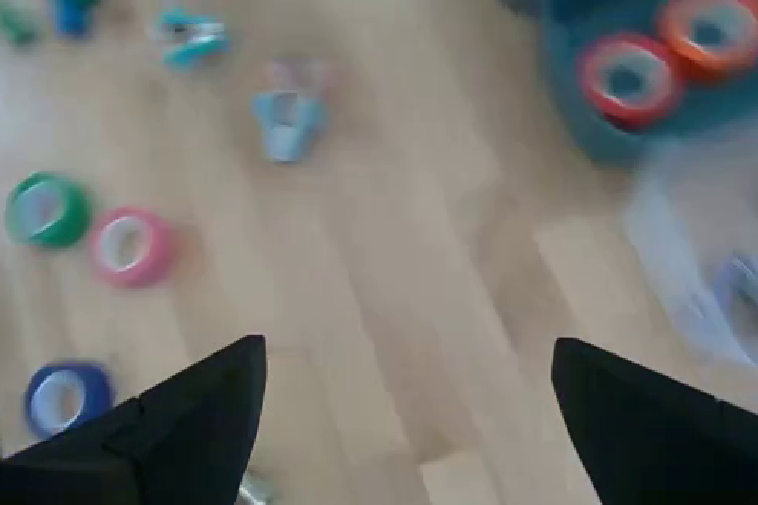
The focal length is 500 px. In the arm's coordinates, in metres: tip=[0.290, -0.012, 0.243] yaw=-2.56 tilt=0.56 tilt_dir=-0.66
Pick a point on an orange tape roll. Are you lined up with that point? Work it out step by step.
Orange tape roll: at (715, 31)
Spot straight below the gripper: (453, 360)
Error right in the picture ≈ 0.184 m
Error up in the picture ≈ 0.224 m
Picture right, in the arm's axes = (cos(yaw), sin(yaw)) = (cos(-2.56), sin(-2.56)) = (-0.836, -0.549)
Picture up, in the arm's axes = (-sin(yaw), cos(yaw)) = (0.549, -0.836)
Move = error right * picture right + error up * picture up = 0.184 * (-0.836, -0.549) + 0.224 * (0.549, -0.836) = (-0.031, -0.288) m
Goal = tip + move = (0.290, -0.012) + (-0.031, -0.288) = (0.259, -0.300) m
Distance to move = sqrt((-0.031)^2 + (-0.288)^2) = 0.290 m
Lined up (within 0.02 m)? 0.290 >= 0.02, so no
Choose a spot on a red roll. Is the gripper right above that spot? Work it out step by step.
Red roll: at (130, 237)
Spot straight below the gripper: (453, 360)
Error right in the picture ≈ -0.255 m
Error up in the picture ≈ 0.096 m
Picture right, in the arm's axes = (cos(yaw), sin(yaw)) = (cos(-2.56), sin(-2.56)) = (-0.836, -0.549)
Picture up, in the arm's axes = (-sin(yaw), cos(yaw)) = (0.549, -0.836)
Move = error right * picture right + error up * picture up = -0.255 * (-0.836, -0.549) + 0.096 * (0.549, -0.836) = (0.266, 0.060) m
Goal = tip + move = (0.290, -0.012) + (0.266, 0.060) = (0.556, 0.048) m
Distance to move = sqrt(0.266^2 + 0.060^2) = 0.273 m
Lined up (within 0.02 m)? 0.273 >= 0.02, so no
